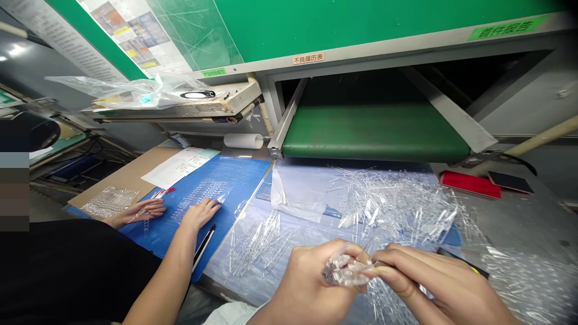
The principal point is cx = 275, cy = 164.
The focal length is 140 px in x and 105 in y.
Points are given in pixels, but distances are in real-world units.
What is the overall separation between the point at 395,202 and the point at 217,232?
49.0cm

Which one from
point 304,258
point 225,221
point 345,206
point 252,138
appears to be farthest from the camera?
point 252,138

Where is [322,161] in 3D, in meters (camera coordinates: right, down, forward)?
(0.179, -0.014, 0.539)

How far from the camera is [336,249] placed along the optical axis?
12.8cm

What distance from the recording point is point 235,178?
0.557 m

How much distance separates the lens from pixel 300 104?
0.613m

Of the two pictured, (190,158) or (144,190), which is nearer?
(190,158)

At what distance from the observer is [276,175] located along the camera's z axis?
51.6 cm

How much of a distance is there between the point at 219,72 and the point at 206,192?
51.3cm

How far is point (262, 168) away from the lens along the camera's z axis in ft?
1.856

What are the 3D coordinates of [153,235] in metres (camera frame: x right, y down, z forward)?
(-0.380, 0.298, 0.444)

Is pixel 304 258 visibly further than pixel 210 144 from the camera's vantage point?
No

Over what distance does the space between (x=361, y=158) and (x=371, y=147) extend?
0.139 feet

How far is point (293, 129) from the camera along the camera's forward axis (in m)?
0.481

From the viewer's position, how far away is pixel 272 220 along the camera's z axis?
397mm

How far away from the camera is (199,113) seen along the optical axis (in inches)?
15.30

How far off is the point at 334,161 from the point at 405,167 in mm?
210

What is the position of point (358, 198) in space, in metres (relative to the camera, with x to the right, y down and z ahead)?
(0.231, 0.126, 0.391)

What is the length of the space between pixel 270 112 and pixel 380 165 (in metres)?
0.463

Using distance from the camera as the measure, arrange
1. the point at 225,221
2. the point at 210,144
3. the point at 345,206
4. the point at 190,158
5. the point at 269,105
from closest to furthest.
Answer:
the point at 345,206, the point at 225,221, the point at 269,105, the point at 190,158, the point at 210,144

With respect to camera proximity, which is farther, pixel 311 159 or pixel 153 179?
pixel 153 179

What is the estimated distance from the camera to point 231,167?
60.5 cm

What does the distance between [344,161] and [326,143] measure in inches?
6.59
